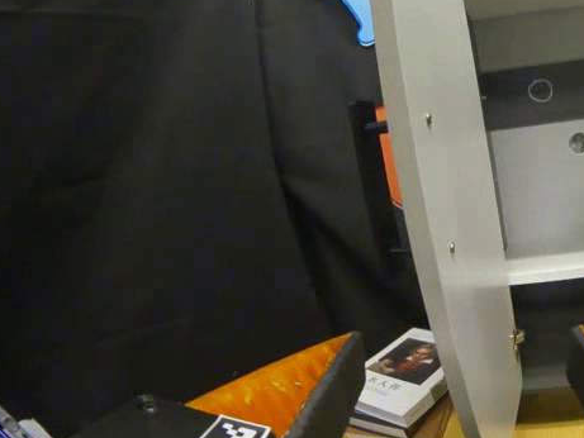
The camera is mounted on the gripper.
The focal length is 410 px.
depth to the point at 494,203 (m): 0.398
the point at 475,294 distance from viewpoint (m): 0.288
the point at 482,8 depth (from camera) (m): 0.485
